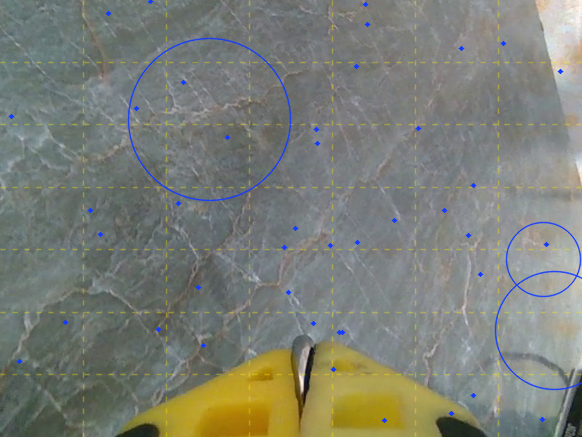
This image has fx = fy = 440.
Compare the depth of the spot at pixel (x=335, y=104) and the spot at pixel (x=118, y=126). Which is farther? the spot at pixel (x=335, y=104)
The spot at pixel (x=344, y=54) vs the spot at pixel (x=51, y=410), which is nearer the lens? the spot at pixel (x=51, y=410)
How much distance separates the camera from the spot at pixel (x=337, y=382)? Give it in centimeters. 7.4 cm
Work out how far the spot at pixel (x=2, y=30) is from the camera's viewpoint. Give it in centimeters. 9.9 cm
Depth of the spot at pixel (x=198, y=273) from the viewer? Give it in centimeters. 12.6 cm
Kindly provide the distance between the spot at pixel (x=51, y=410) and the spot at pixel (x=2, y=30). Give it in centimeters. 8.6 cm
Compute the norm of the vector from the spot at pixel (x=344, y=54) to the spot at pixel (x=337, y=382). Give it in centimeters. 15.3 cm
